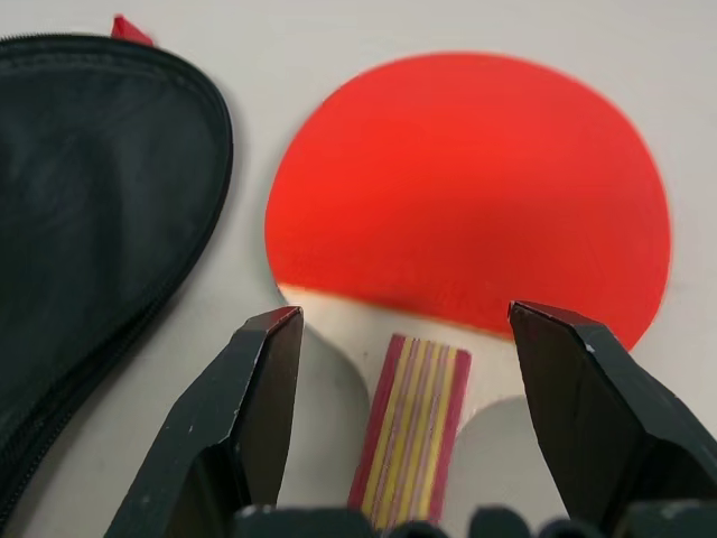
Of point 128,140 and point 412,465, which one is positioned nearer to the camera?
point 412,465

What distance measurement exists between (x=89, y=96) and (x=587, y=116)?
22.0 centimetres

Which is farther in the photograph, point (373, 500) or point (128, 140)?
point (128, 140)

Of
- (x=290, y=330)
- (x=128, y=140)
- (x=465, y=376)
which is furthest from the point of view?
(x=128, y=140)

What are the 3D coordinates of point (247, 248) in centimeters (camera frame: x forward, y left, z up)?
(17.0, 4.1, 0.8)

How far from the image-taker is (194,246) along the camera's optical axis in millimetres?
166

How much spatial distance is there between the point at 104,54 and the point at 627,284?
0.244m

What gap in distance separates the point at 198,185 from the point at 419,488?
0.136 m

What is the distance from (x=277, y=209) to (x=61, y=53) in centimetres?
14.7

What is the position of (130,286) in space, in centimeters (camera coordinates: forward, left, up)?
(16.0, 8.1, -0.6)

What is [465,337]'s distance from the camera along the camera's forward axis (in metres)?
0.143

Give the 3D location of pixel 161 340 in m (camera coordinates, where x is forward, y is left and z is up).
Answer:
(0.154, 0.067, -0.025)

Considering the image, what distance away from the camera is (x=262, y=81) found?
0.688ft

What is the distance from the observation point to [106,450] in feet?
0.457

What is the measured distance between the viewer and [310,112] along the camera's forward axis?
0.657 feet

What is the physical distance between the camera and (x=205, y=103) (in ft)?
0.637

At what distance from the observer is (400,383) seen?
0.423 feet

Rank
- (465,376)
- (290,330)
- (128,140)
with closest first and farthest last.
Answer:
(290,330) → (465,376) → (128,140)

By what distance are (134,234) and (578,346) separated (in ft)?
0.517

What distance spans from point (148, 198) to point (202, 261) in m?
0.037

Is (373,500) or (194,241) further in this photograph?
(194,241)

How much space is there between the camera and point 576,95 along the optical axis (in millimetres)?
186

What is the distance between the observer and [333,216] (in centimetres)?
16.4
